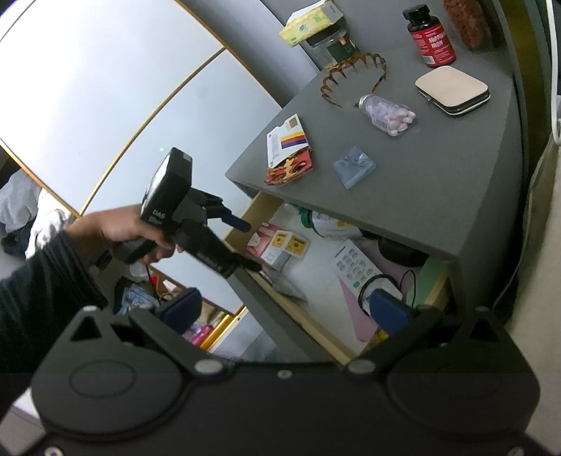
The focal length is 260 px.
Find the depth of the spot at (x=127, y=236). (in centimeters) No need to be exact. roughly 30 cm
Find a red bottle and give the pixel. (x=433, y=37)
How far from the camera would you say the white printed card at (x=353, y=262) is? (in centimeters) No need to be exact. roughly 35 cm
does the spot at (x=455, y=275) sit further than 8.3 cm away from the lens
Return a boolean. true
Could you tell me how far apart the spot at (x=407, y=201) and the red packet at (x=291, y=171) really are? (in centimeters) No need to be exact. roughly 17 cm
